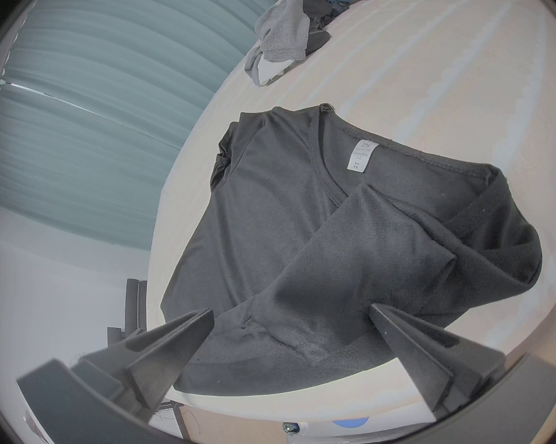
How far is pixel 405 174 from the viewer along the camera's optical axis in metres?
0.102

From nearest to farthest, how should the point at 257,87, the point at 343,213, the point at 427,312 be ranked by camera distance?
the point at 427,312 < the point at 343,213 < the point at 257,87

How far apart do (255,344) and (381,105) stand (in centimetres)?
27.3

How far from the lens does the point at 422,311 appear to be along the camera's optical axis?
0.075 metres

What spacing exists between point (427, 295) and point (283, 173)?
0.178 meters

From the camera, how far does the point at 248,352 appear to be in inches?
6.22

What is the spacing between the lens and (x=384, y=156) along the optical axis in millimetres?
117

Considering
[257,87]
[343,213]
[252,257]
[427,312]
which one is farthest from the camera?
[257,87]

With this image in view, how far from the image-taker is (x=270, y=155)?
22.2 cm

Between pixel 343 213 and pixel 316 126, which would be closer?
pixel 343 213

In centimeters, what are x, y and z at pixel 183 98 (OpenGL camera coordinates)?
(-78.1, 100.6, -111.2)

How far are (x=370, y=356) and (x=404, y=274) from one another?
0.056 m

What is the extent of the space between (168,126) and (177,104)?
0.207 metres

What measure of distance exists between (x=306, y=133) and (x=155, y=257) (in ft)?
2.999

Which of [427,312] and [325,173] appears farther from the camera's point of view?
[325,173]

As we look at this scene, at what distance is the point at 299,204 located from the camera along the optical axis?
0.552 ft

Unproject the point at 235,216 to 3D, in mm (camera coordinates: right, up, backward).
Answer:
(-62, 7, -246)

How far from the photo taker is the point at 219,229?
266mm

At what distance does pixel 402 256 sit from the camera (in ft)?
0.285

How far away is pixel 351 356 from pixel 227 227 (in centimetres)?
22.2

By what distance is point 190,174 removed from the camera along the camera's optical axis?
574 mm

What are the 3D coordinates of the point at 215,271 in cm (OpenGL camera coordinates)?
(-9.6, -7.6, -24.9)

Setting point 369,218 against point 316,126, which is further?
point 316,126
